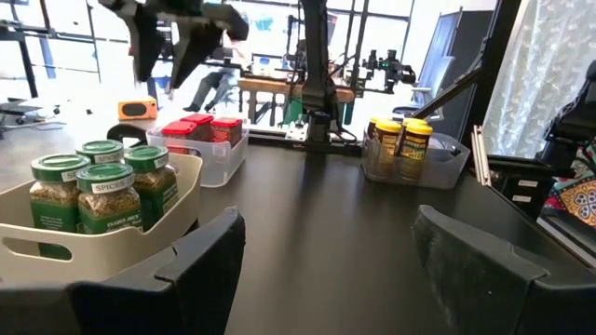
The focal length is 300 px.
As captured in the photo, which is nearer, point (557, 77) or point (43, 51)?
point (557, 77)

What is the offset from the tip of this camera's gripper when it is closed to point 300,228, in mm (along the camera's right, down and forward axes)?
(-11, 65, 329)

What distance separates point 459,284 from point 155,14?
40.0 cm

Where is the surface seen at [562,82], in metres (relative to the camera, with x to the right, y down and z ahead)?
(1.841, -0.620, 2.093)

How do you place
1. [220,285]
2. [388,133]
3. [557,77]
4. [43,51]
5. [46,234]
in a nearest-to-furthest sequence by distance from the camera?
[220,285] < [46,234] < [388,133] < [557,77] < [43,51]

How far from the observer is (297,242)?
15.98 inches

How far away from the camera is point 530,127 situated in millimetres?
2338

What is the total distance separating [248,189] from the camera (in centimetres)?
53.0

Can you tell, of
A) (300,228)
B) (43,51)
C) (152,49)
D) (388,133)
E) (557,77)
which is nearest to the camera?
(152,49)

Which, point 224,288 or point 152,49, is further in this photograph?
point 152,49

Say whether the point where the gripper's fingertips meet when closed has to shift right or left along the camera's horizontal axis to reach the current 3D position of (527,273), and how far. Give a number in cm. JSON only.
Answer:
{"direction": "right", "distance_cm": 3.6}

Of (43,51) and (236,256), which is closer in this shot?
(236,256)

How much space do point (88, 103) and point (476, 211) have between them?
3.494 feet

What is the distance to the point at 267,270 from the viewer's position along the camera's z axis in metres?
0.349

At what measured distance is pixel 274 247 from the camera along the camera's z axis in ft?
1.278

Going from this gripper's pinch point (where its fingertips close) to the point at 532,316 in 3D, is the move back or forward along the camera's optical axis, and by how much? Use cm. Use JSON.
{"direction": "back", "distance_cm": 5.1}

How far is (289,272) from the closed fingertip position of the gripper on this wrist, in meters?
0.263

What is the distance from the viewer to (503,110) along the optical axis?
2539mm

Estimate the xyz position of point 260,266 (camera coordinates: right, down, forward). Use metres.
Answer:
(-0.048, 0.113, 0.355)

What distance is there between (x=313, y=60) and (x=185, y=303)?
0.659m

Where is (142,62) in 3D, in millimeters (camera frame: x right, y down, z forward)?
(-187, -127, 353)

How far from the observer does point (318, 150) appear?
744 mm

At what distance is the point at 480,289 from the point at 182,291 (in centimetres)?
6.8

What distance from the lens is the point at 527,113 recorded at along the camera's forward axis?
2.356 meters

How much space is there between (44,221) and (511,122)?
9.832 feet

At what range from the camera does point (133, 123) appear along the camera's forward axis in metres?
0.660

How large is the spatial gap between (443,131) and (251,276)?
0.631 m
